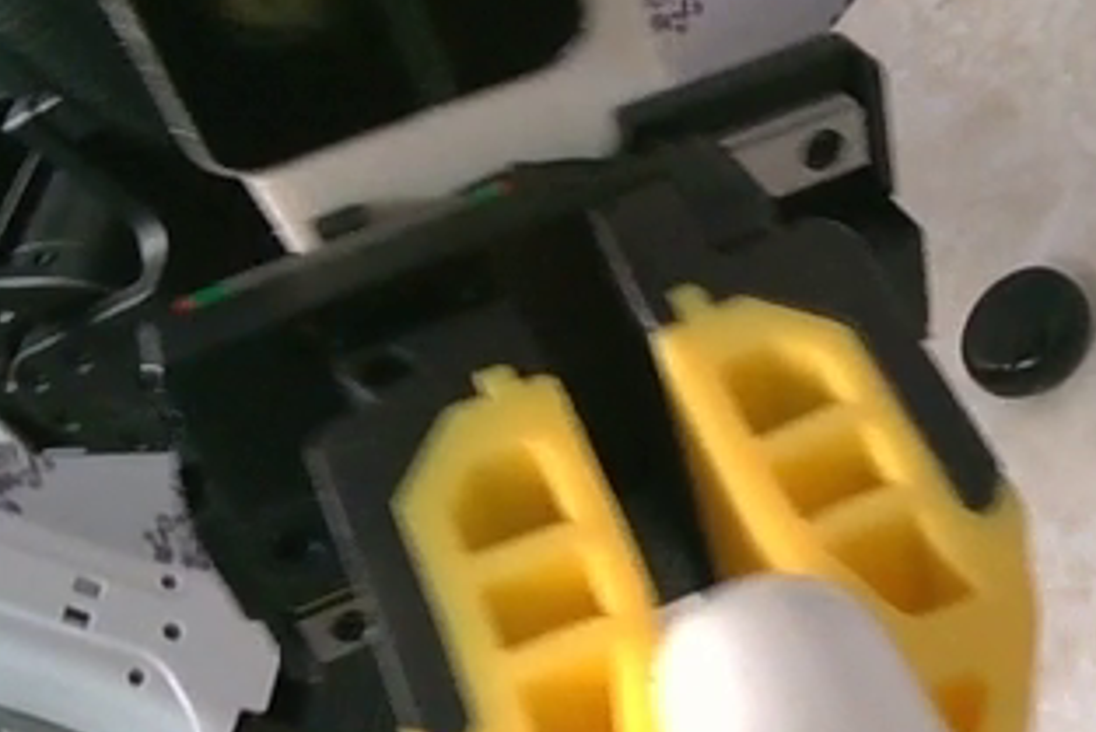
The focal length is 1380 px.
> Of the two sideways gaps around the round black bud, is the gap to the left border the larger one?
yes
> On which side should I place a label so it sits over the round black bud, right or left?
right
